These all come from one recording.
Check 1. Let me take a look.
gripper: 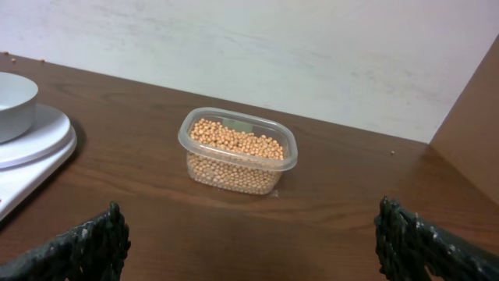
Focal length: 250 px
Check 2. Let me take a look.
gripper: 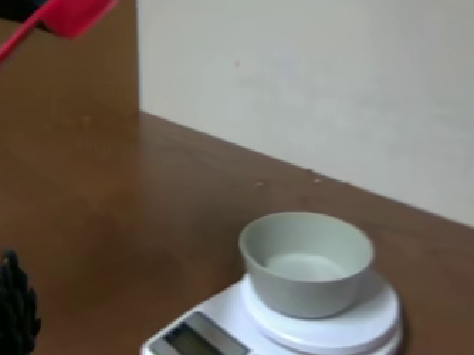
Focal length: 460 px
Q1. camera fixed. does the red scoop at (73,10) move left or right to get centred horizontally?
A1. right

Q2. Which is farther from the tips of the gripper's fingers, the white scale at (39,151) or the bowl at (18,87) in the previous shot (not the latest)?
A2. bowl

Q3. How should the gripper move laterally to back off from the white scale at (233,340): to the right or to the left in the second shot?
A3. right

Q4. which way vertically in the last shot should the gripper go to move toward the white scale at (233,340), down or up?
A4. down

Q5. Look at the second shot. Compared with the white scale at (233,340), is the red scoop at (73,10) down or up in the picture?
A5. up

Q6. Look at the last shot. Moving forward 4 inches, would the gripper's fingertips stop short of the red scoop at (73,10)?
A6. Yes.

